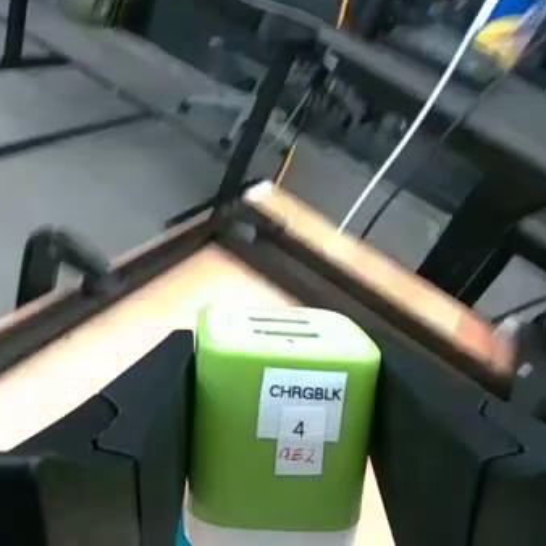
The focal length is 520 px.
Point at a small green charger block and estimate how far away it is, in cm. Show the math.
Pixel: (286, 359)
Edges: (194, 415), (368, 424)
Size in pixels = √((368 − 194)² + (424 − 415)²) = 174 px
Actual size ≈ 2.9 cm
Distance = focal length × actual size ÷ size in pixels = 520 × 2.9 ÷ 174 = 8.7 cm
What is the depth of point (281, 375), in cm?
8.4
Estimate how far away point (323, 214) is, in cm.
245.6
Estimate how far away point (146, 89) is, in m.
3.022
